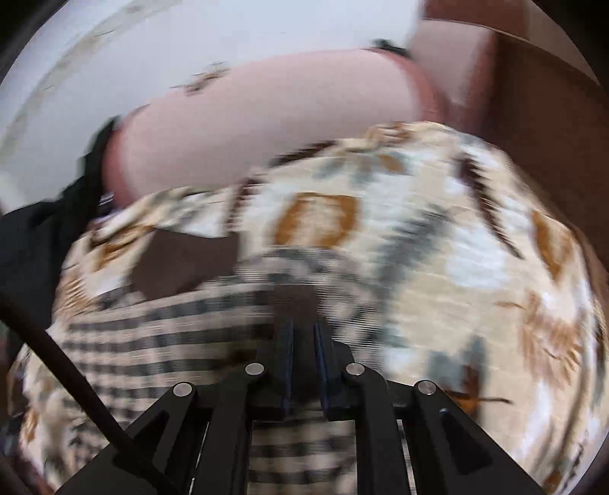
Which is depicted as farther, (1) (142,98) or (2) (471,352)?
(1) (142,98)

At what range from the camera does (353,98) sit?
0.36m

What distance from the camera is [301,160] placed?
0.39 meters

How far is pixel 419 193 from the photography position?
31.2 centimetres

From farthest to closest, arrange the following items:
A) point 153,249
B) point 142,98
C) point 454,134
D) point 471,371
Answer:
point 142,98 → point 454,134 → point 153,249 → point 471,371

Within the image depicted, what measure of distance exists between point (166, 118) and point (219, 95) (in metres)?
0.11

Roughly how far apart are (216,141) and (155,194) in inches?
6.38

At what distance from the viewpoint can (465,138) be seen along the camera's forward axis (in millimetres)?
322

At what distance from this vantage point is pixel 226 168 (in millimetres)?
403

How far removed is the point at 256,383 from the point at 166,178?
1.479 feet

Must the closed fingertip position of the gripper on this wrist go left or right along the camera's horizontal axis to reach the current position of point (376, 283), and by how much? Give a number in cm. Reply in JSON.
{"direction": "right", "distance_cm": 8.0}

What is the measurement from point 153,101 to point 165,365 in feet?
1.76

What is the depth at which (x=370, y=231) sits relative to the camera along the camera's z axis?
0.938 ft

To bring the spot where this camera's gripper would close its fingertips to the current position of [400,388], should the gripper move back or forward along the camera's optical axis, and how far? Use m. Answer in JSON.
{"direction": "back", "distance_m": 0.064}

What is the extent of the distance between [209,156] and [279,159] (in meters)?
0.13

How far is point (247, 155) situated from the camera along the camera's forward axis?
1.294 ft

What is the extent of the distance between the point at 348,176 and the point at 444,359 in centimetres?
29.8

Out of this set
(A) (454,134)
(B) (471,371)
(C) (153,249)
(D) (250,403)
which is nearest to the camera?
(D) (250,403)

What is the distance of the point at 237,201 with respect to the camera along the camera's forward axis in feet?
1.23

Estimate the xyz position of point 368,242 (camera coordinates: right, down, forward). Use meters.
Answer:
(0.081, -0.022, 0.276)

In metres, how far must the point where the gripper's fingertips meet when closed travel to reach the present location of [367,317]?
0.11

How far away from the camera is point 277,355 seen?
3.28 inches

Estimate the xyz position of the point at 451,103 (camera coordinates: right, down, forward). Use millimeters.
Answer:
(357, -371, 374)

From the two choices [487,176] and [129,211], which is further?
[129,211]

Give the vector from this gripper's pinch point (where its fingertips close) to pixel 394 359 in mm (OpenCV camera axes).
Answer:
(87, 57, 64)

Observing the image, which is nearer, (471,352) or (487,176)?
(471,352)

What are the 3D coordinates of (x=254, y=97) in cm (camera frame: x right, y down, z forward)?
(-8.6, -29.6, 34.5)
